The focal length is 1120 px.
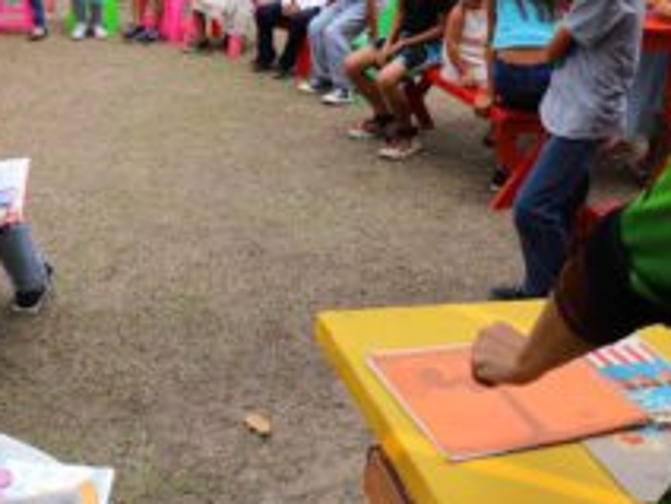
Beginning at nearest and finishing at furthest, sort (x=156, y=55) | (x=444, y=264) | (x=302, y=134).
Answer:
(x=444, y=264), (x=302, y=134), (x=156, y=55)

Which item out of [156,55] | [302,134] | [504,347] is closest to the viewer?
[504,347]

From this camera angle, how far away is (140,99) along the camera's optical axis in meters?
6.69

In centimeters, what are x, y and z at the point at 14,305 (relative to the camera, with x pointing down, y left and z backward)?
(20, 124, -425)

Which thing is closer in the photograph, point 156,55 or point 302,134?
point 302,134

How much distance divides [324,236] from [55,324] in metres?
1.38

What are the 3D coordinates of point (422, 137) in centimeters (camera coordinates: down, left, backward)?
(-65, -48, -639)

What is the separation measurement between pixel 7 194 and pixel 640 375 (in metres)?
2.37

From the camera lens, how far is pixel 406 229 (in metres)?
5.20

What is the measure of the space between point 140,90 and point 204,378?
336 cm

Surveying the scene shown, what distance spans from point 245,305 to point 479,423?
2546mm

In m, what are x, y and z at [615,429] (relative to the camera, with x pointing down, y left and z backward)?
(0.29, -0.46, -2.00)

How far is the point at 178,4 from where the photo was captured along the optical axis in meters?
8.05

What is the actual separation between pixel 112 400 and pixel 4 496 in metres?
1.84

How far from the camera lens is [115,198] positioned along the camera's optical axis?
5304mm

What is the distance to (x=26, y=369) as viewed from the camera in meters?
3.87

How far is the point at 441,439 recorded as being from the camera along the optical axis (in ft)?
6.21

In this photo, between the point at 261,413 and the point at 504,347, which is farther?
the point at 261,413

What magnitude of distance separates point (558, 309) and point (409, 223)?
391 centimetres

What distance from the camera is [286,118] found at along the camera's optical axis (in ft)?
21.4

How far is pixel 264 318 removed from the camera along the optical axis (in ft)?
14.2

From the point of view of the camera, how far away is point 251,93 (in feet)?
22.8
